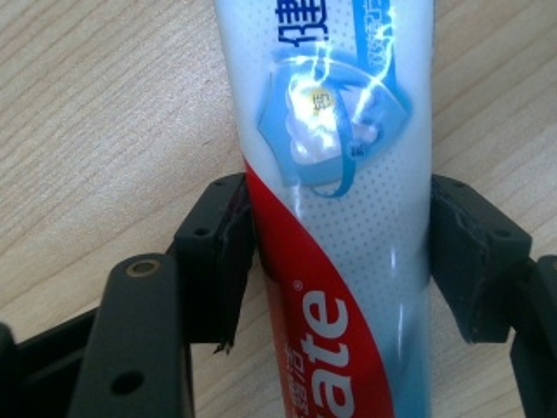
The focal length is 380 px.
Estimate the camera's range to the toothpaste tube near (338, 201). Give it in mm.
69 mm.
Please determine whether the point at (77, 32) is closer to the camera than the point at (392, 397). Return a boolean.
False
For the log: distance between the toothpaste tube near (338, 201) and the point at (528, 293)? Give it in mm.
38 mm.
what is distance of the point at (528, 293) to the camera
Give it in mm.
63 mm.
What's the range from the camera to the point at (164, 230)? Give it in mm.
112 mm.
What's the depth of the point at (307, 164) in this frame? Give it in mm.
69 mm.
